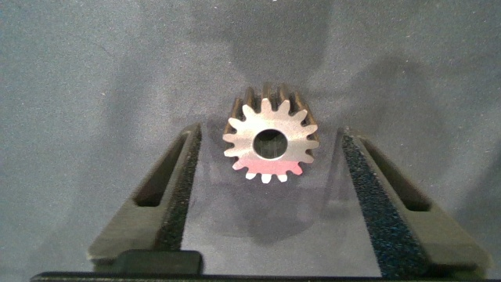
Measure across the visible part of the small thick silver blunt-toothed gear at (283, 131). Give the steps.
Real size: about 4.0 cm
Edge pixels: (223, 137), (317, 128)
Size in pixels = sqrt((317 - 223)^2 + (137 - 128)^2) = 94 px
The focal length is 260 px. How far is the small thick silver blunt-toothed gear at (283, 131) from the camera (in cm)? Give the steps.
Depth = focal length * real size / size in pixels = 260 * 4.0 / 94 = 11.1 cm
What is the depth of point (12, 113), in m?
0.13
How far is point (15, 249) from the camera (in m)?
0.19
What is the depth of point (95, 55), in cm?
11.8
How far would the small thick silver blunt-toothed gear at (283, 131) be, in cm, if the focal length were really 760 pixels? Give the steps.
Depth = focal length * real size / size in pixels = 760 * 4.0 / 94 = 32.3 cm
